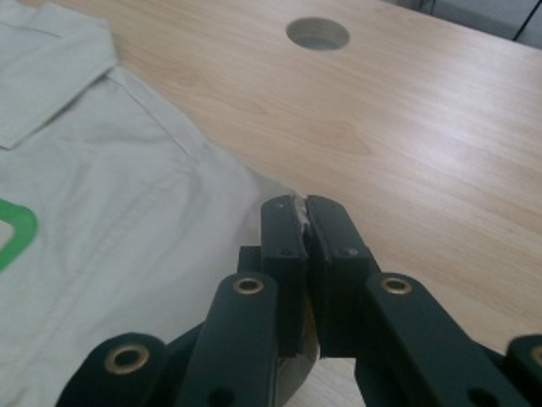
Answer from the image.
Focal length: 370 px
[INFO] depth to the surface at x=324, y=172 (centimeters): 20
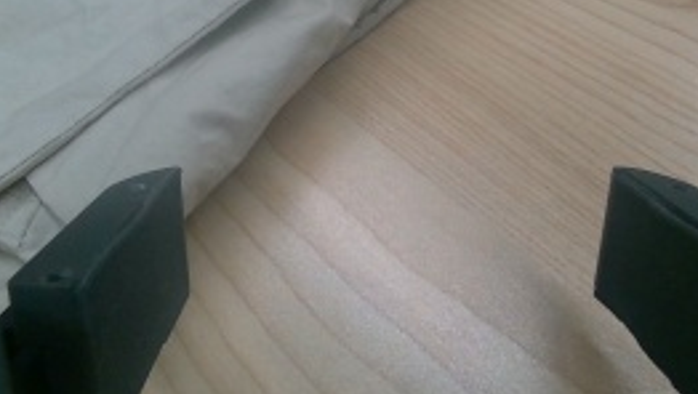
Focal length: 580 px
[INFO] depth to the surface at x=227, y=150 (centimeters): 12
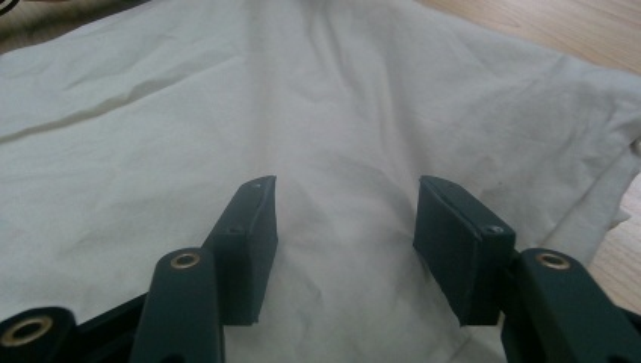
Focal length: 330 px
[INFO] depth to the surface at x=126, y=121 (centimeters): 16
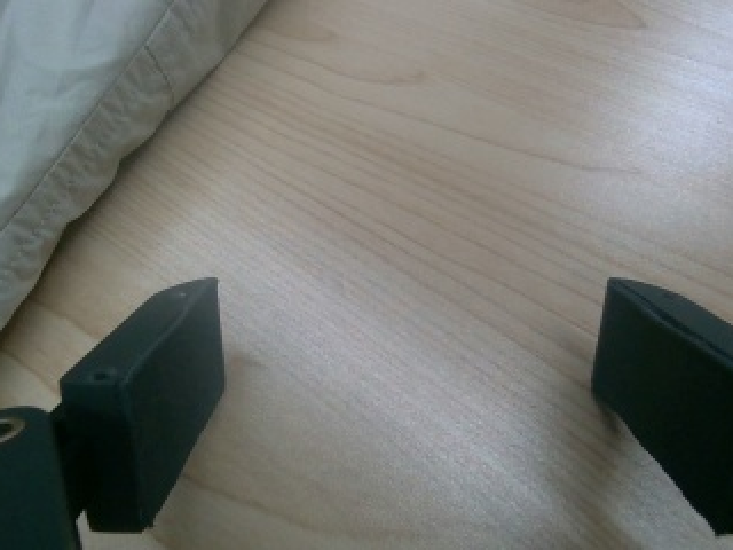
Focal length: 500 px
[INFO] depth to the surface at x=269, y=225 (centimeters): 12
